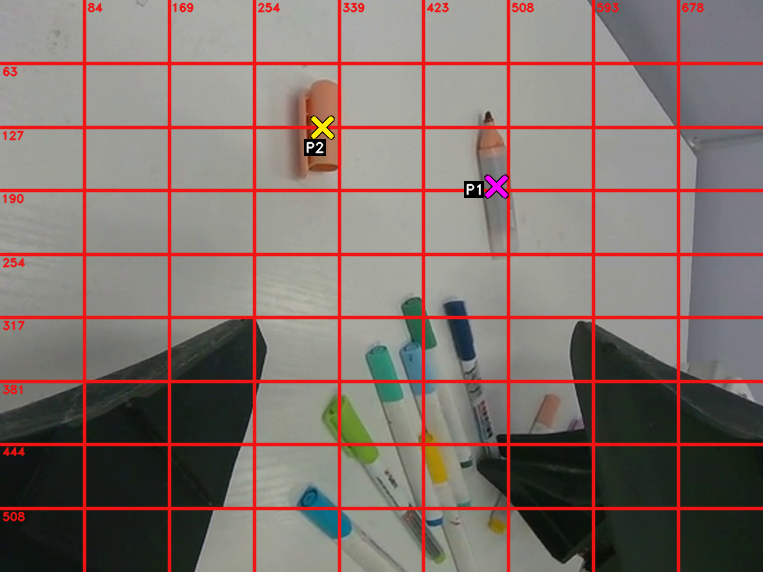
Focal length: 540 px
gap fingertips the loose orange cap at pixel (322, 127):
13.3 cm
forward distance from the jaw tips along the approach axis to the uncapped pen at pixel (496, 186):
19.9 cm
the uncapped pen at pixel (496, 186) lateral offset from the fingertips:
Right: 4.8 cm
